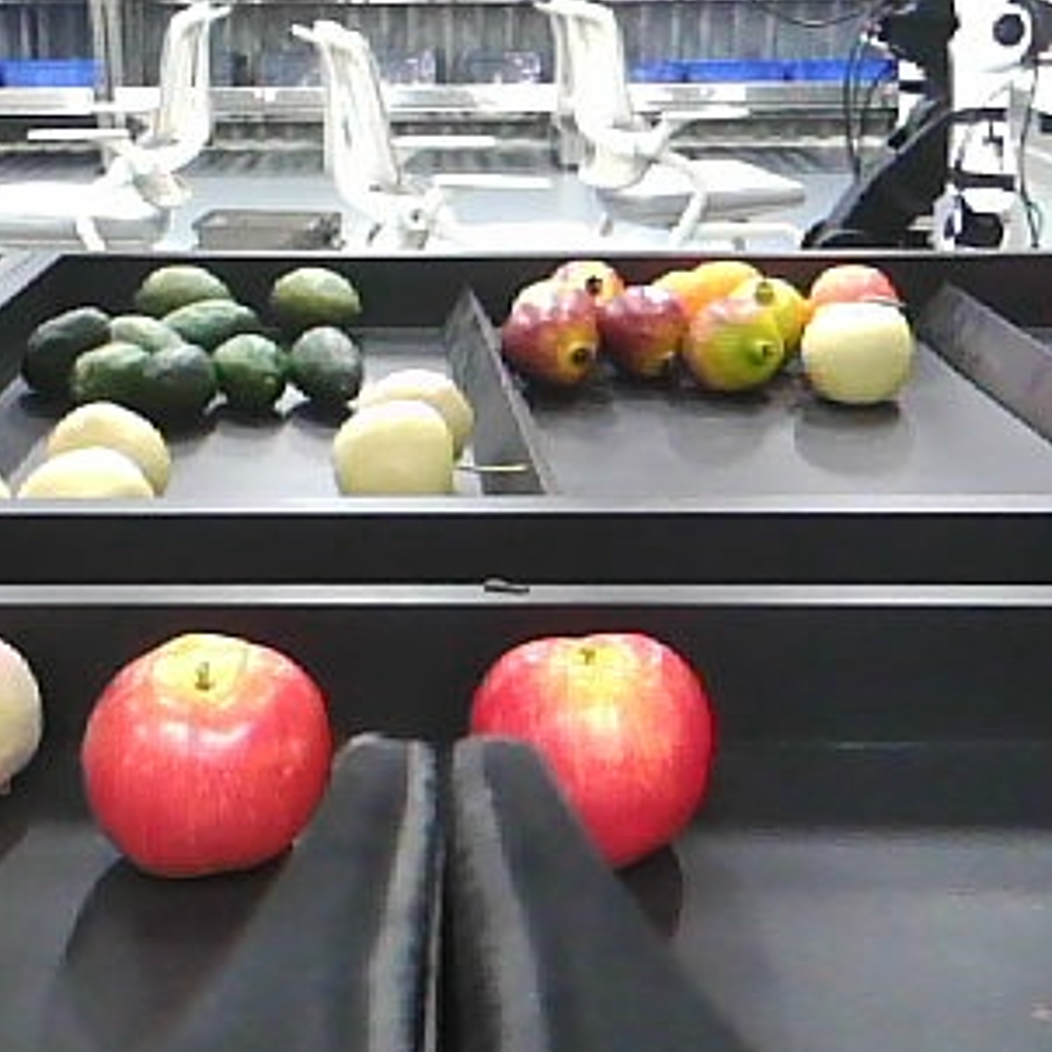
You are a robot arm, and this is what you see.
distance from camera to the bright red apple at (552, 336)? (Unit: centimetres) The estimated depth of the bright red apple at (552, 336) from the camera is 134.4 cm.
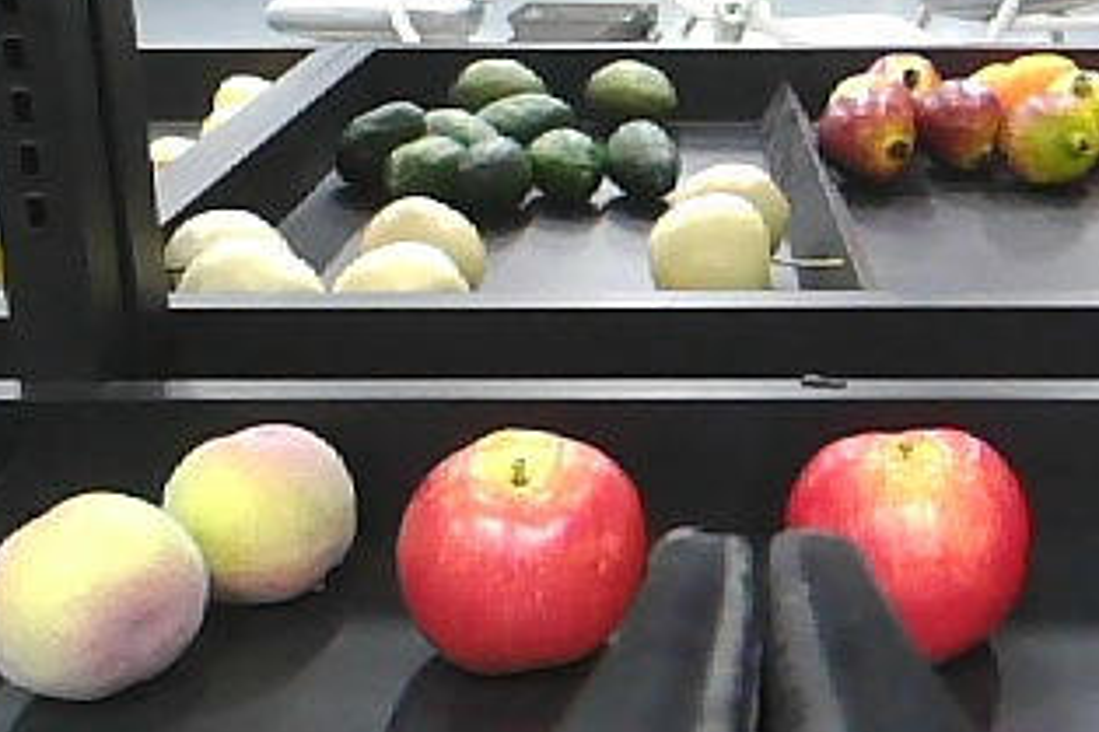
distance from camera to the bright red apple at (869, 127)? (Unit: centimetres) The estimated depth of the bright red apple at (869, 127) from the camera is 134.5 cm.
